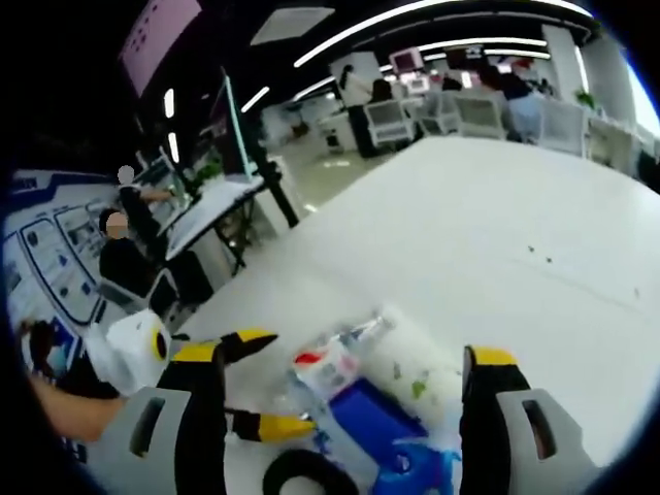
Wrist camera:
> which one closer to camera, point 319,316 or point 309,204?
point 319,316
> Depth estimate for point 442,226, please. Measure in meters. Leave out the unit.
0.344
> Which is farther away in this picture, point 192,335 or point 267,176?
point 267,176
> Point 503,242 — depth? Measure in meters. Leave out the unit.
0.264
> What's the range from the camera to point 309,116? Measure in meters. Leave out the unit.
4.328
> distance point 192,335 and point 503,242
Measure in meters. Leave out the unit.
0.583
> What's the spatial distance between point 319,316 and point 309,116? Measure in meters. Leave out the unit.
5.203
